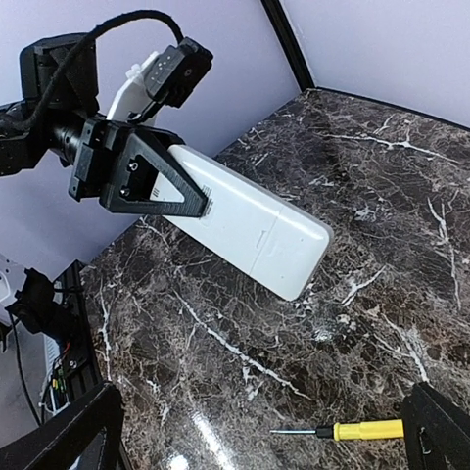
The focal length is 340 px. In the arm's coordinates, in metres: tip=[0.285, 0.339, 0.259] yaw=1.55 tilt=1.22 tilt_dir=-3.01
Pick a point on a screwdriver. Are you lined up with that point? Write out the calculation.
Screwdriver: at (368, 430)
Where the gripper would land, going straight down: (366, 455)
Offset right in the image ≈ 0.007 m
Offset up in the image ≈ 0.023 m
Image right, in the arm's axes = (cos(yaw), sin(yaw)) = (cos(1.55), sin(1.55)) = (0.021, 1.000)
Image up, in the arm's axes = (-sin(yaw), cos(yaw)) = (-1.000, 0.021)
Move = offset right × image right + offset up × image up = 0.007 × (0.021, 1.000) + 0.023 × (-1.000, 0.021) = (-0.023, 0.007) m
Target = tip + move = (0.285, 0.339) + (-0.023, 0.007) = (0.262, 0.346) m
Length of the move = √((-0.023)² + 0.007²) = 0.024 m
Lined up (within 0.02 m)? 0.024 ≥ 0.02, so no
